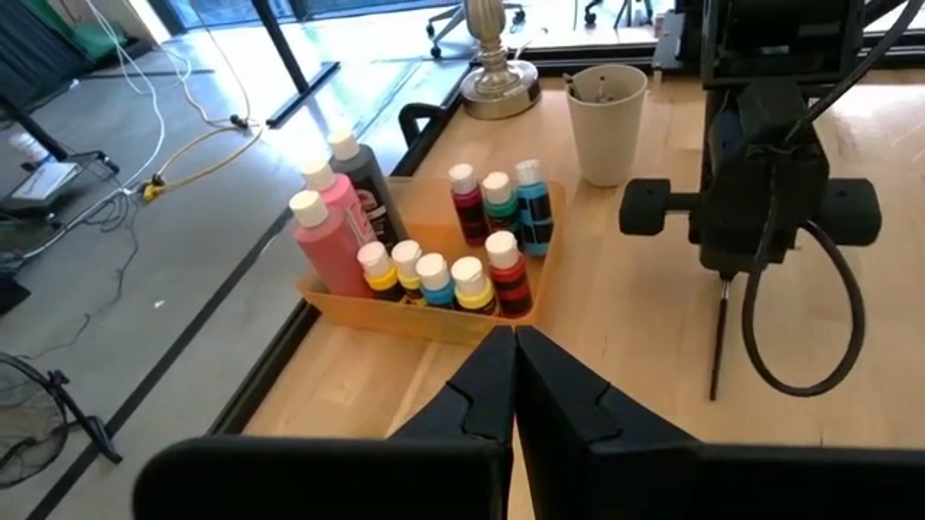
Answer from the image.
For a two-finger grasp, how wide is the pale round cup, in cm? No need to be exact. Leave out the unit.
7
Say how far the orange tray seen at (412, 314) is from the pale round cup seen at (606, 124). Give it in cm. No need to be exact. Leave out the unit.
29
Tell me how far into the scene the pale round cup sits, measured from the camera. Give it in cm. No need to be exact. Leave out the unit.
50
